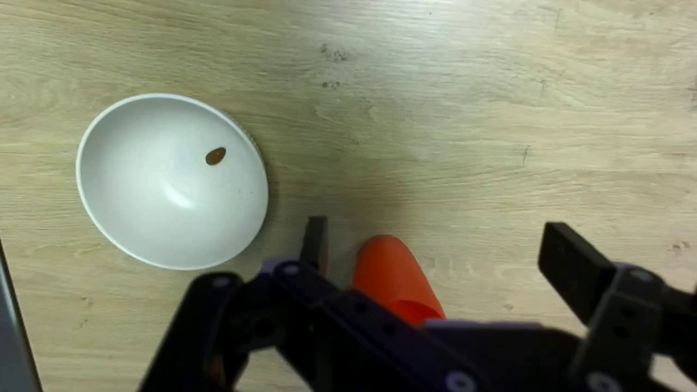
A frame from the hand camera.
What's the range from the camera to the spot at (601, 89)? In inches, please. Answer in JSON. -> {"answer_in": 14.5}
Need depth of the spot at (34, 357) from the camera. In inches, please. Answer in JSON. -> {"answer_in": 18.6}
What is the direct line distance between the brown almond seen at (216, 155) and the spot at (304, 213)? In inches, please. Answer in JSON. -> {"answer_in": 4.0}
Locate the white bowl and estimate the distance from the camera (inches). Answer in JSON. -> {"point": [142, 218], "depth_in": 14.4}
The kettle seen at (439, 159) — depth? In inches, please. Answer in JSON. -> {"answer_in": null}
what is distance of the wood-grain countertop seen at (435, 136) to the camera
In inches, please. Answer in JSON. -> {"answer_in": 15.1}
